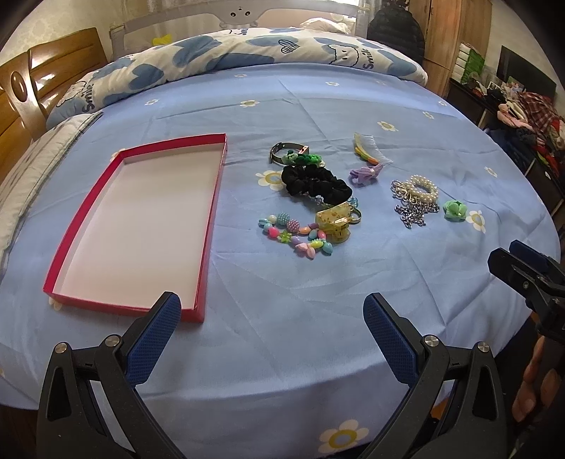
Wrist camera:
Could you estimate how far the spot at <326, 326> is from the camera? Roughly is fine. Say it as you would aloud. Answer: Six inches.
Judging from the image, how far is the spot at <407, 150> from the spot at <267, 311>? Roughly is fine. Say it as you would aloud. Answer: Sixteen inches.
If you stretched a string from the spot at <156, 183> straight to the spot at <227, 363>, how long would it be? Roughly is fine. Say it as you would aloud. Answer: Ten inches.
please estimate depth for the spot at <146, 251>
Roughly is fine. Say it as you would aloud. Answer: Eight inches.
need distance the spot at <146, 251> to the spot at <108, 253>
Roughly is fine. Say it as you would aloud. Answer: Two inches.
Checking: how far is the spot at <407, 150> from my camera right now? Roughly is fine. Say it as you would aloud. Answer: Fourteen inches.
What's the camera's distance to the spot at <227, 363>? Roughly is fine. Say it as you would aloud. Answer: Six inches.
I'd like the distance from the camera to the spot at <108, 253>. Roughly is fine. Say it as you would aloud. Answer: Eight inches.
